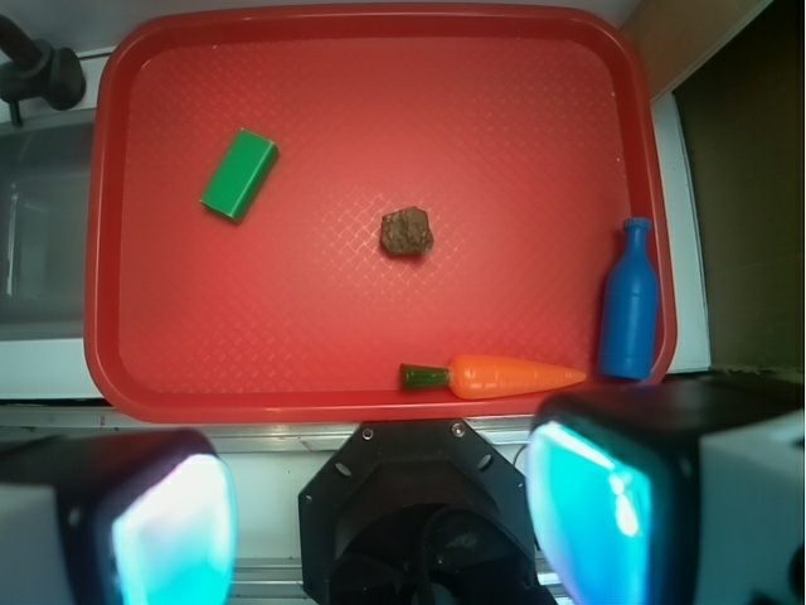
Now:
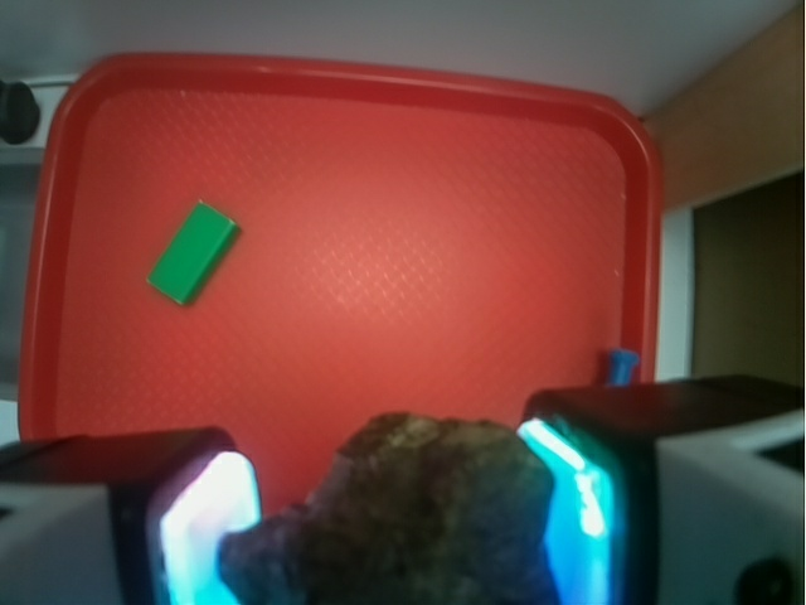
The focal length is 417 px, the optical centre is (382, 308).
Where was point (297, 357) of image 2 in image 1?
[340, 260]
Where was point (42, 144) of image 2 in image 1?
[91, 104]
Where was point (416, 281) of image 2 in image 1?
[439, 183]
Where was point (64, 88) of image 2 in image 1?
[106, 57]
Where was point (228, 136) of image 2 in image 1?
[258, 78]
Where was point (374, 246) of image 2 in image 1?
[398, 156]
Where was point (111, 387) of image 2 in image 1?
[171, 307]
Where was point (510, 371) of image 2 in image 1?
[535, 254]
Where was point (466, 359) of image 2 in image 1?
[493, 248]
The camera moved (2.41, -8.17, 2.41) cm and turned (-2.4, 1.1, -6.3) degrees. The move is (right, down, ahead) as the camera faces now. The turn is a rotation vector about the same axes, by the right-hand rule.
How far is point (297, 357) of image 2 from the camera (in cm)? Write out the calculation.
Same point in image 1: (340, 260)
Lens distortion: small
Without the rotation = (340, 260) rotated by (2.4, -1.1, 6.3) degrees = (338, 237)
Disparity in y = 237 - 357 = -120 px
Pixels from centre = 237 - 308 = -71 px
Depth = (focal length * move down - pixels from centre * move ahead) / disparity = (417 * (-8.17) - (-71) * 2.41) / (-120) = (-3406.89 - (-171.11)) / (-120) = -3235.78 / (-120) = 27.0 cm
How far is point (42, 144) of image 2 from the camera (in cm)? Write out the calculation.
Same point in image 1: (91, 104)
Lens distortion: too large to triangulate
Depth by eye ≈ 27.1 cm
